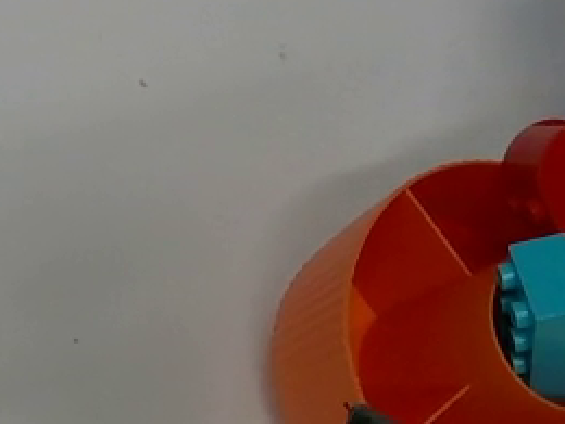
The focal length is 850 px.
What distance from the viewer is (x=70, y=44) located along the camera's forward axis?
430mm

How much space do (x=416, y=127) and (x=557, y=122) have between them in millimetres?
144

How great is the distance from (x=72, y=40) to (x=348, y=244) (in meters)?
0.191

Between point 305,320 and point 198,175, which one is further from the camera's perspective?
point 198,175

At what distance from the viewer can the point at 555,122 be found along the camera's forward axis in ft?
1.141

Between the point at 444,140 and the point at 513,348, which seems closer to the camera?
the point at 513,348

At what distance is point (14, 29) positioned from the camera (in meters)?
0.422

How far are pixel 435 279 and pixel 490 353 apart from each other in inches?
2.09

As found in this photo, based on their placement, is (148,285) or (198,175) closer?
(148,285)

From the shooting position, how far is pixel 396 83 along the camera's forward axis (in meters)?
0.494

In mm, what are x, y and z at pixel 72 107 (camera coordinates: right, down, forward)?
(-103, -52, 417)

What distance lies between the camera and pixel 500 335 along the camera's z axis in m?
0.316

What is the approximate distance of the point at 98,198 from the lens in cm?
40.2

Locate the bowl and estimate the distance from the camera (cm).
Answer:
(314, 335), 33.2 cm

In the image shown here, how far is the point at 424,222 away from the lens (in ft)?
1.114

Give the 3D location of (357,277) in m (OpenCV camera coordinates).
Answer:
(0.032, 0.029, 0.387)

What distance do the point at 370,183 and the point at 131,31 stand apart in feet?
0.481

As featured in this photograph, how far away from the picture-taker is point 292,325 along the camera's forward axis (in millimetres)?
354
